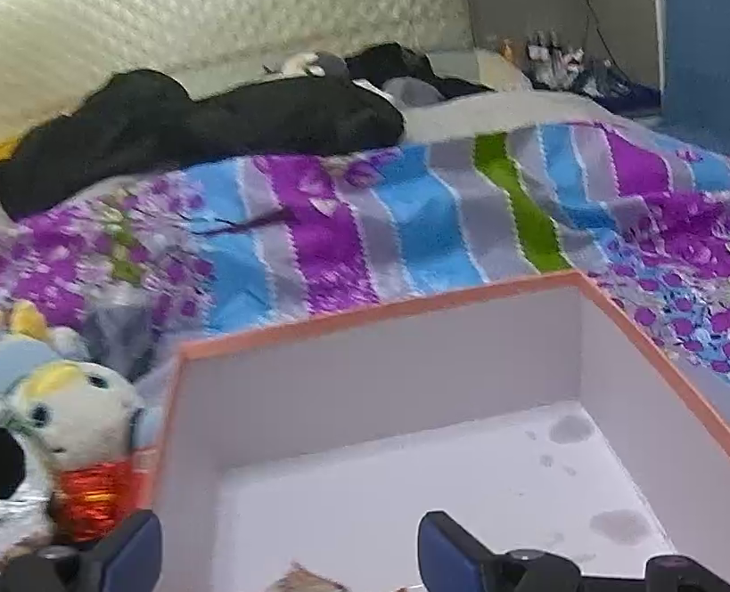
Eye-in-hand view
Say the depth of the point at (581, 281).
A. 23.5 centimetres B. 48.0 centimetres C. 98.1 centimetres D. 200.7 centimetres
B

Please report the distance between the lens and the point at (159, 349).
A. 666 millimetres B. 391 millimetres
A

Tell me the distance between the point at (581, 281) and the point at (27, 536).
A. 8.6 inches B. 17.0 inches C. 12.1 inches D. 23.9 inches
B

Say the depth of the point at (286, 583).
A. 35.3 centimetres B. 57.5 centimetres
A

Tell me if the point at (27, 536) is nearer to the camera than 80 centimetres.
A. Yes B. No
A

